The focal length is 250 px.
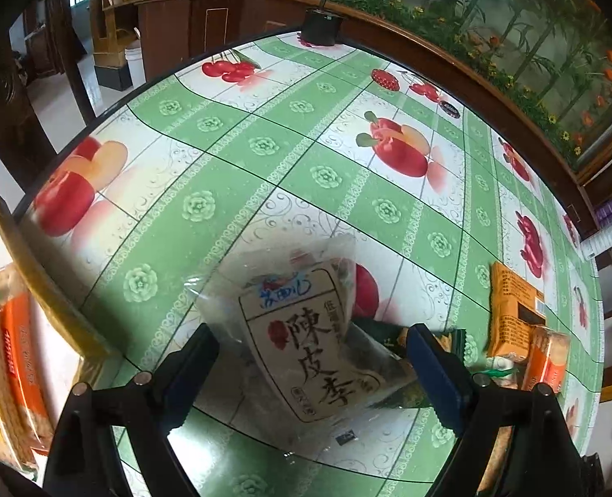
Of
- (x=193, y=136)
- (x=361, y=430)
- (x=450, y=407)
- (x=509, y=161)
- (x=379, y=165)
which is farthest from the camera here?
(x=509, y=161)

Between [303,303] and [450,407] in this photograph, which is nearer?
[450,407]

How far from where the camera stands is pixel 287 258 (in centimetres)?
14.0

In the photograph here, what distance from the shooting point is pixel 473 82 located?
659 millimetres

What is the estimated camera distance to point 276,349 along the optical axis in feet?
0.281

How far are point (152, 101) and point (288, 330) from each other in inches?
8.63

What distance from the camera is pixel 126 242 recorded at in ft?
0.400

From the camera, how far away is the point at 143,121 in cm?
15.9

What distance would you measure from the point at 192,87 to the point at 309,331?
23.8 cm

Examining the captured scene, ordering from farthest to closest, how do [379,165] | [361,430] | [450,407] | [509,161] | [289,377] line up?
[509,161]
[379,165]
[361,430]
[289,377]
[450,407]

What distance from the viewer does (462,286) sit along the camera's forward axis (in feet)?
0.523

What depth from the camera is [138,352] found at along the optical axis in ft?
0.328

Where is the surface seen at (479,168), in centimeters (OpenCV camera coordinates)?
(20.7, -9.9, 24.1)

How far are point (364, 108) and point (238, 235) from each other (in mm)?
189

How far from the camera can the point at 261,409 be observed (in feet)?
0.338

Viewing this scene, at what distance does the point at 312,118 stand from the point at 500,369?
0.854 feet

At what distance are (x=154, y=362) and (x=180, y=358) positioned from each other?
3.8 centimetres

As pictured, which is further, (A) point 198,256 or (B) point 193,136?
(B) point 193,136

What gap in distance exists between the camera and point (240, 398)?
0.103 m

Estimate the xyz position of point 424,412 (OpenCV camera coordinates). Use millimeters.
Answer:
(70, 97, 116)

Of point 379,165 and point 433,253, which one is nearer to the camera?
point 433,253

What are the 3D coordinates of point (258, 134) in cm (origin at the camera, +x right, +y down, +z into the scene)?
(-3.6, -8.7, 17.7)

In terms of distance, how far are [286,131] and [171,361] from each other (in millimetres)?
175
